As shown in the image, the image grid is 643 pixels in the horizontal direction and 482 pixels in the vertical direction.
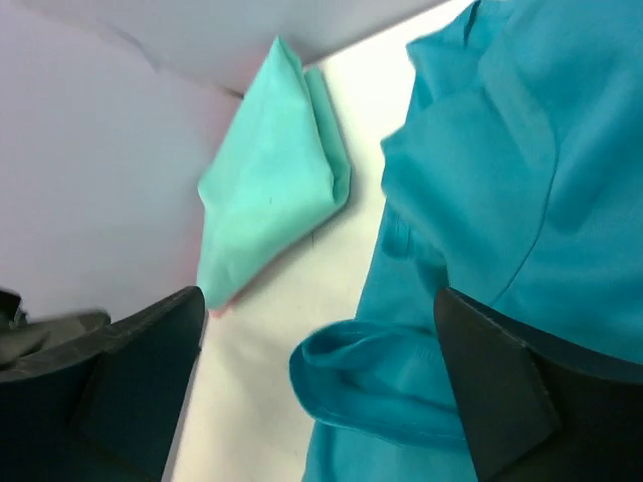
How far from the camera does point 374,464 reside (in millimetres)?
228

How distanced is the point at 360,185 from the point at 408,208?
8.2cm

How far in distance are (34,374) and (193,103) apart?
51.7cm

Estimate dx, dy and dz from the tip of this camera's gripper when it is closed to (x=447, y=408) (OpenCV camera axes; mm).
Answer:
(68, 67, 51)

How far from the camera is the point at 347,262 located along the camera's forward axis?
0.311 metres

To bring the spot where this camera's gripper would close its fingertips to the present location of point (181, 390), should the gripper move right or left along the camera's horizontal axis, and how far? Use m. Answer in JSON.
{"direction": "left", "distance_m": 0.042}

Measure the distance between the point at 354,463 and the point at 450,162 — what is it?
190 mm

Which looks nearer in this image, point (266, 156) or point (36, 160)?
point (266, 156)

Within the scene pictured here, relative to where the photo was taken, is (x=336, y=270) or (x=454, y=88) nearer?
(x=454, y=88)

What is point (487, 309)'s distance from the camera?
11.2 centimetres

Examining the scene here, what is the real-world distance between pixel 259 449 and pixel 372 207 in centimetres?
24.0

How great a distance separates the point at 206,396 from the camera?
1.529ft

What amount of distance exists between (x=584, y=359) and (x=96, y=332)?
0.356 ft

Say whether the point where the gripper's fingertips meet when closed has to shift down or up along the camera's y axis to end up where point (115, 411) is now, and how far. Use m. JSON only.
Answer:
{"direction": "down", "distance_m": 0.020}

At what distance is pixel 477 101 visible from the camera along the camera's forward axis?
0.225 m

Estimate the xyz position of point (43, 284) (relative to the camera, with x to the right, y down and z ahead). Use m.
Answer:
(-0.312, 0.051, 0.443)

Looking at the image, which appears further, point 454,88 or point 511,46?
point 454,88

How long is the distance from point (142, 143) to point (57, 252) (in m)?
0.163

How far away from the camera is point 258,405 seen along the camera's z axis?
371 mm

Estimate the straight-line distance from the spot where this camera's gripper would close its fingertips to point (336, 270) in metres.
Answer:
0.171

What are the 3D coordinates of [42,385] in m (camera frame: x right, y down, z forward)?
(-0.046, 0.024, 0.066)

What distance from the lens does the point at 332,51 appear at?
0.397 meters

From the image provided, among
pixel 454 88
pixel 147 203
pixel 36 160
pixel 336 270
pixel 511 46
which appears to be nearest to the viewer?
pixel 511 46

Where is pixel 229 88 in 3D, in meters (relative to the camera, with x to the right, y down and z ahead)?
(-0.125, -0.209, 0.546)

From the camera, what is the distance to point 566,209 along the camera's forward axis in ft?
0.583

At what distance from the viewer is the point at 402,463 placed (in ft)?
0.707

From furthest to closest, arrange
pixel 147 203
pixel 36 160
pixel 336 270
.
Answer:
pixel 147 203 > pixel 36 160 > pixel 336 270
